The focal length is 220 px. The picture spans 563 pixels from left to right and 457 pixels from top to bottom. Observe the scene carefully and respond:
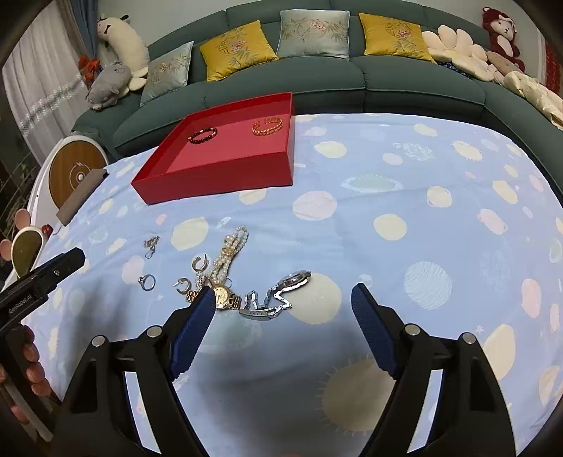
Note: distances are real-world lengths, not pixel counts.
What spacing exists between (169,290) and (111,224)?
0.725 feet

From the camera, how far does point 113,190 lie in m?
0.379

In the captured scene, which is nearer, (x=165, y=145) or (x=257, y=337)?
(x=257, y=337)

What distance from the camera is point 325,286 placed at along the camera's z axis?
0.174 metres

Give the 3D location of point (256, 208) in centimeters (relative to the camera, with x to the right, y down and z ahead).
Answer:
(-2.9, -2.2, 24.5)

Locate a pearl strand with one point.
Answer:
[229, 252]

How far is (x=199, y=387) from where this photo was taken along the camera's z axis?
5.22 inches

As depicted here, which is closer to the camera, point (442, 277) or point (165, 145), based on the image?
point (442, 277)

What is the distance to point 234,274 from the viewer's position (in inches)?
7.77

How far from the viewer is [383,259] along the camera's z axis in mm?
177

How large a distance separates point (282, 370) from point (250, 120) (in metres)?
0.438

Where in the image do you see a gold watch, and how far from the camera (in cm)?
(223,295), 17.3 cm

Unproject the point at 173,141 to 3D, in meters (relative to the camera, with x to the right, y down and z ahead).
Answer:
(-0.214, -0.171, 0.364)

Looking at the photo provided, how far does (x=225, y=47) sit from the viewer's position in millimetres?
901

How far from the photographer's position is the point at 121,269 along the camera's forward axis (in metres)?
0.228

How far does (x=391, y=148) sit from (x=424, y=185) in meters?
0.085

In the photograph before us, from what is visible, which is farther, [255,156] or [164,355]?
[255,156]

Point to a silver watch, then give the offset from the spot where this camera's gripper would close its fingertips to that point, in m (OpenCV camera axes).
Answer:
(280, 289), offset (-0.002, 0.014, 0.044)

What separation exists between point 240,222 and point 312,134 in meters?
0.198

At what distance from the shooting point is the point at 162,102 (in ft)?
3.017
